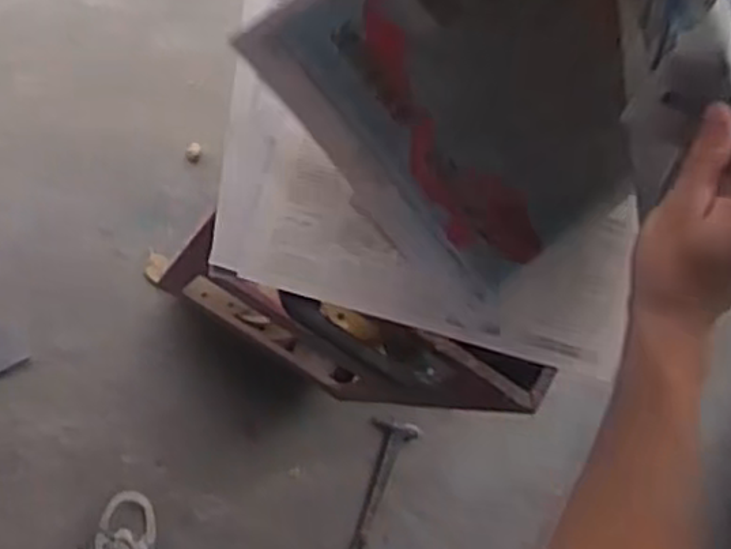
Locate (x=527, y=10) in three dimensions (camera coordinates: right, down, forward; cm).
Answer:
(12.1, -20.2, 75.6)

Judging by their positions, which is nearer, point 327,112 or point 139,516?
point 327,112

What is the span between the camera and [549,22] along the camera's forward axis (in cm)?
77.1

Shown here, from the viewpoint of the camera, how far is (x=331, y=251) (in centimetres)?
84.9

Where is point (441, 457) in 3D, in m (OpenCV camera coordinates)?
(0.121, 0.299, 1.603)

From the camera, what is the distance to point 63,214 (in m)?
1.49

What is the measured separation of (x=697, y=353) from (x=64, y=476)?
1153 mm

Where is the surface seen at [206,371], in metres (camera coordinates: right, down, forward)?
(-0.256, 0.156, 1.515)

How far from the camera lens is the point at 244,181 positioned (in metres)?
0.82

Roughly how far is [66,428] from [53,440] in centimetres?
2.7

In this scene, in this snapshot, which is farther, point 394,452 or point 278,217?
point 394,452

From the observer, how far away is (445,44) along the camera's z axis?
29.34 inches

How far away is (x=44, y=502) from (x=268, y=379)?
40.5 centimetres

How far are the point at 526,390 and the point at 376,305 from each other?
0.505ft

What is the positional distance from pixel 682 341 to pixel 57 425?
1150mm

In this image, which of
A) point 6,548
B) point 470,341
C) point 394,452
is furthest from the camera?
point 394,452

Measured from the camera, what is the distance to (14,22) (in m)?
1.51

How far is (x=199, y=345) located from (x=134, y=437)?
0.18 meters

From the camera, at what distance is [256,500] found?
1520mm

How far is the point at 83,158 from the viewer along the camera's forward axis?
1501mm

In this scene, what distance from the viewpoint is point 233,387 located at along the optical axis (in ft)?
4.98

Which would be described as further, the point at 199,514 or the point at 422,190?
the point at 199,514

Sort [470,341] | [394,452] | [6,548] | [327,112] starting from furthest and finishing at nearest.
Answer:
[394,452] → [6,548] → [470,341] → [327,112]
